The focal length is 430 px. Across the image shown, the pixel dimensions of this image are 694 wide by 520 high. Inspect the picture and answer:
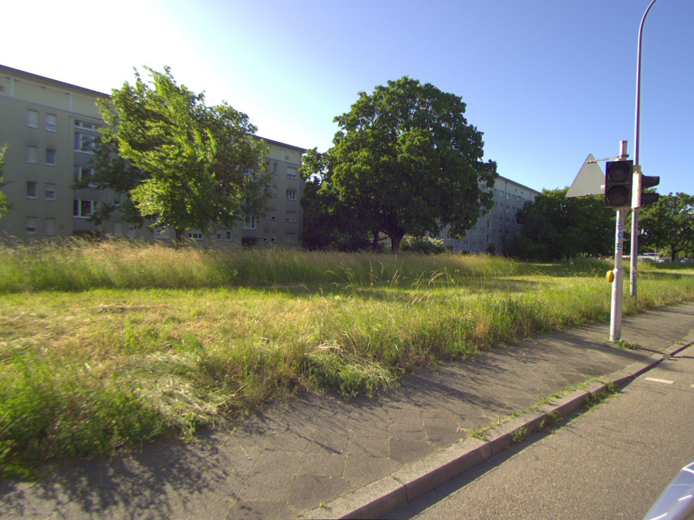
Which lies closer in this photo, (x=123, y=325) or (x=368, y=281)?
(x=123, y=325)

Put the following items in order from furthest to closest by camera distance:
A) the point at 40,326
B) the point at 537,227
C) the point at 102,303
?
the point at 537,227 > the point at 102,303 > the point at 40,326

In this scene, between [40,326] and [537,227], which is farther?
[537,227]

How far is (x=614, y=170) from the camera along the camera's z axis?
710cm

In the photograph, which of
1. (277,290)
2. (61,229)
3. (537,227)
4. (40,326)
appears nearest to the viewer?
(40,326)

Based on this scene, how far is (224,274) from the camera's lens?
12296 millimetres

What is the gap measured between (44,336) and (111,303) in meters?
2.11

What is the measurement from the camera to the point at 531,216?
228ft

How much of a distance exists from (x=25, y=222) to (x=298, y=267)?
3015cm

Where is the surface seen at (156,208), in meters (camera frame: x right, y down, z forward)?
(-6.24, -1.64, 14.17)

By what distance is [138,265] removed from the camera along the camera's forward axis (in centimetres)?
1138

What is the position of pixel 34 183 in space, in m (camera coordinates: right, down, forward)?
(-24.44, -5.74, 33.89)

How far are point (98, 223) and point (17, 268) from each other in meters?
23.7

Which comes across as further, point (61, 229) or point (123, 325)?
point (61, 229)

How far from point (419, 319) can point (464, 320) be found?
75 centimetres

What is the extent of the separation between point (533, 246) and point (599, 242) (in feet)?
65.1

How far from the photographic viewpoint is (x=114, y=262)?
37.5ft

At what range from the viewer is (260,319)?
6.71m

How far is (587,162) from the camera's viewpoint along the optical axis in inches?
307

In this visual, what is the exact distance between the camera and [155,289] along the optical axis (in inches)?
390

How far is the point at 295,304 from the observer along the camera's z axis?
320 inches

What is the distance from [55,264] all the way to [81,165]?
31.3m

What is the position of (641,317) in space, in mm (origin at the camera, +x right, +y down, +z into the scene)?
(6728, 1269, 9792)
